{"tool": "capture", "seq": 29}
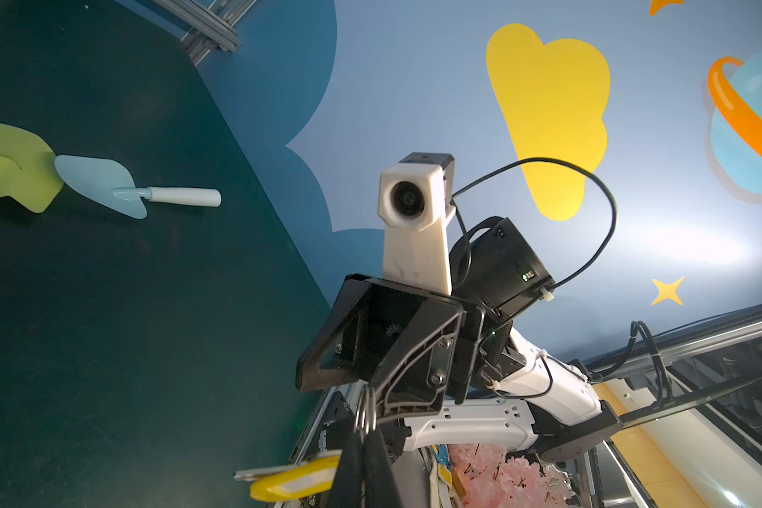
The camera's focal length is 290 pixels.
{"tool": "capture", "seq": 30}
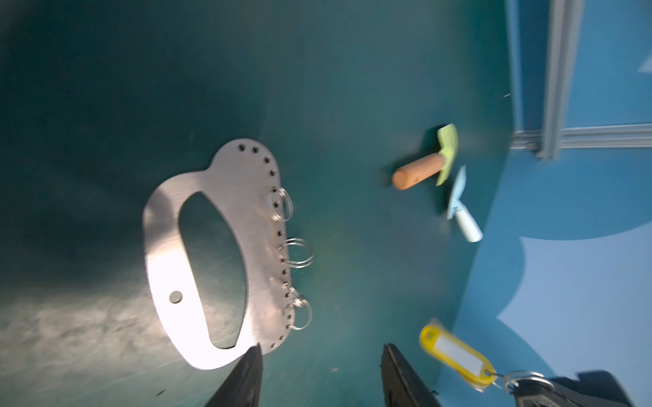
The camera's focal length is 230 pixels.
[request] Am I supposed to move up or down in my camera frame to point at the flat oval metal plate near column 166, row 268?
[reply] up
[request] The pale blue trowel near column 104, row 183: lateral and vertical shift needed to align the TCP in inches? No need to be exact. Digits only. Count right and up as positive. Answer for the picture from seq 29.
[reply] -11, 1
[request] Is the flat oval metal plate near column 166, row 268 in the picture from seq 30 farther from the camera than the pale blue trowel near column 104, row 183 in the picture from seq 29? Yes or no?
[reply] No.
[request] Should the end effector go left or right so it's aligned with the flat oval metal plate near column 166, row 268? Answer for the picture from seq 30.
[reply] left
